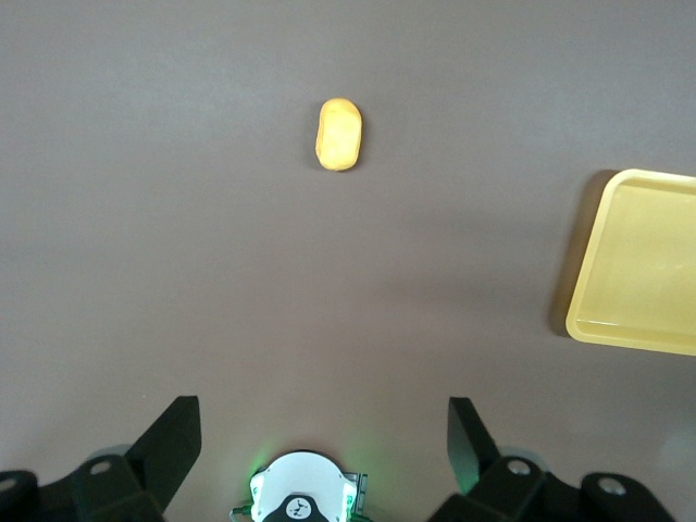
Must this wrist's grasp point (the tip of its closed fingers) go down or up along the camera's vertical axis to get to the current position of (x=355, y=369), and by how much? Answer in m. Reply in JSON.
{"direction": "down", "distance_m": 0.106}

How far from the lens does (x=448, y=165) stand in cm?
59.8

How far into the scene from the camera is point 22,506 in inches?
3.71

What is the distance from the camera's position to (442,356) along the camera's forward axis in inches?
26.60

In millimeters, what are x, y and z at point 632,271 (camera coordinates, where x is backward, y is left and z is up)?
(-633, -426, -9)

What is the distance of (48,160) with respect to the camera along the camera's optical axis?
1.993 feet

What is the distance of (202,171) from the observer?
23.88 inches

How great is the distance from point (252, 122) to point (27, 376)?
0.575 m

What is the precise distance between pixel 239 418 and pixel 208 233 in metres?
0.321

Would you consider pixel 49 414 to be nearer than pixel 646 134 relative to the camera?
No

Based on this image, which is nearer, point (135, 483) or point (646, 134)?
point (135, 483)

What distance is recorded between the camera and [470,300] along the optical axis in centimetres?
65.0

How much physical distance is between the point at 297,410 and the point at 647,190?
2.080 ft

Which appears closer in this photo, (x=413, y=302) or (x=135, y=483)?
(x=135, y=483)

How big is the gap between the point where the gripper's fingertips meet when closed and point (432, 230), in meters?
0.490

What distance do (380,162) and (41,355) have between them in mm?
635

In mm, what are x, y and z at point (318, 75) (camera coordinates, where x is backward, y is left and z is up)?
(-571, 45, 258)

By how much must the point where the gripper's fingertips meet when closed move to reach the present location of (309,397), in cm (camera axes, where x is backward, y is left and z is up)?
(-53.7, 5.9, -15.7)

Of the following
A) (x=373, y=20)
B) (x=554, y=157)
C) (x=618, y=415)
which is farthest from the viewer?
(x=618, y=415)

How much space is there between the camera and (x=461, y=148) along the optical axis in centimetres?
59.1

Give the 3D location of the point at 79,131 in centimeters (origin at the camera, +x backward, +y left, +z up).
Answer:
(-59.5, 38.7, 19.2)

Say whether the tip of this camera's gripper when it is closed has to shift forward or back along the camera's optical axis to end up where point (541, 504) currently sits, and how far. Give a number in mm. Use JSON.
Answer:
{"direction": "back", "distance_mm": 68}

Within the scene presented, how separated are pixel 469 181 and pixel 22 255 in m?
0.688

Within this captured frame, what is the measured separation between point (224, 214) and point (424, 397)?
432 millimetres

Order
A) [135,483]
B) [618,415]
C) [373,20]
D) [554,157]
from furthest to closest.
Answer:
[618,415], [554,157], [373,20], [135,483]

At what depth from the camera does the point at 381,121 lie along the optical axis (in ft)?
1.917

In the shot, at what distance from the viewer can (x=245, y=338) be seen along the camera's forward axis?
675 mm
